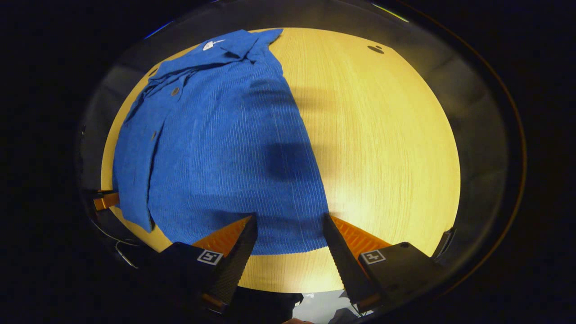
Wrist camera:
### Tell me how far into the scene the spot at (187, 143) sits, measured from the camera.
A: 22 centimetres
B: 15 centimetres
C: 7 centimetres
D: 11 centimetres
B

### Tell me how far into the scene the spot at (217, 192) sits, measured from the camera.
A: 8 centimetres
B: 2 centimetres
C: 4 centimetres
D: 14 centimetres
D

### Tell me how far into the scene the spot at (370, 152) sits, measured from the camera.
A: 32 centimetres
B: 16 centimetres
B

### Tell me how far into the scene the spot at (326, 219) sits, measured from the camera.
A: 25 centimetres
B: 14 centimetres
B

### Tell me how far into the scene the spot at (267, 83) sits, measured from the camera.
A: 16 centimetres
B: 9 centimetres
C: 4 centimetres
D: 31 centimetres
A

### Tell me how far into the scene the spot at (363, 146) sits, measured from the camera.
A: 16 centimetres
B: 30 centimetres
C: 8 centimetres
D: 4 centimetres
A

